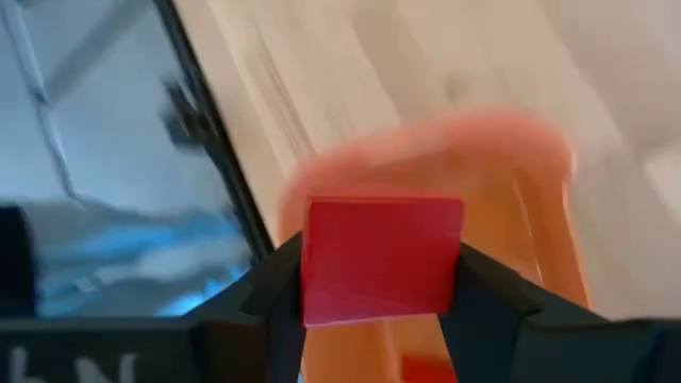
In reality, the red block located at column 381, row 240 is 0.039 meters wide.
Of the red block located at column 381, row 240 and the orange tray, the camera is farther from the orange tray.
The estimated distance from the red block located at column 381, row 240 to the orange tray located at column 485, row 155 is 0.236 meters.
